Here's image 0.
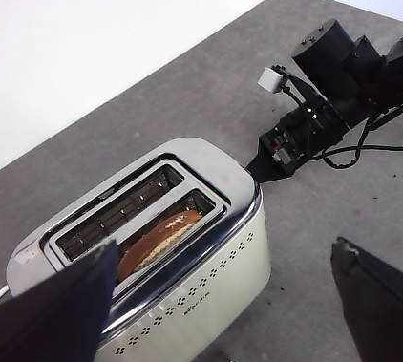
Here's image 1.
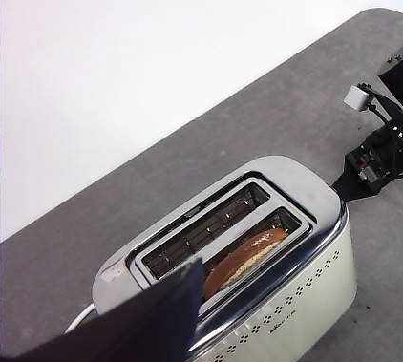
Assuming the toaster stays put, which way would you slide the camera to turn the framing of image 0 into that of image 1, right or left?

left

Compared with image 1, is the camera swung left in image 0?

no

